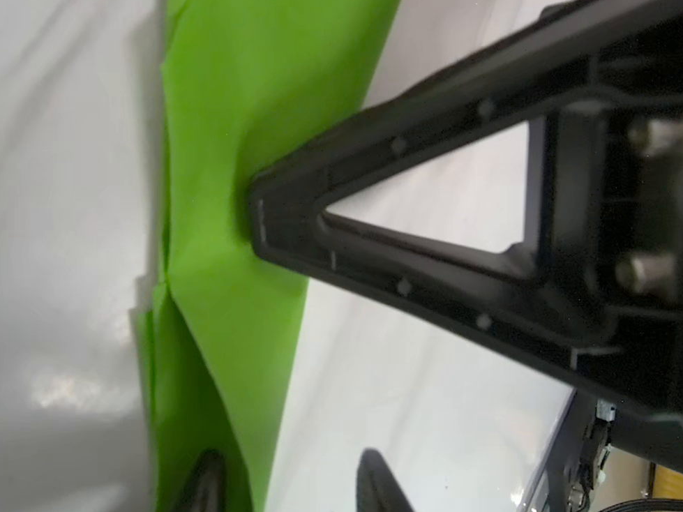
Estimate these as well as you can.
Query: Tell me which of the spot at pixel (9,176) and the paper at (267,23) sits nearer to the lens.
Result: The spot at pixel (9,176)
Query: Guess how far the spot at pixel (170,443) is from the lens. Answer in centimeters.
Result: About 9.0 cm
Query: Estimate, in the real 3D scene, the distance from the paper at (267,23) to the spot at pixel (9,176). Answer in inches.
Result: About 2.1 in
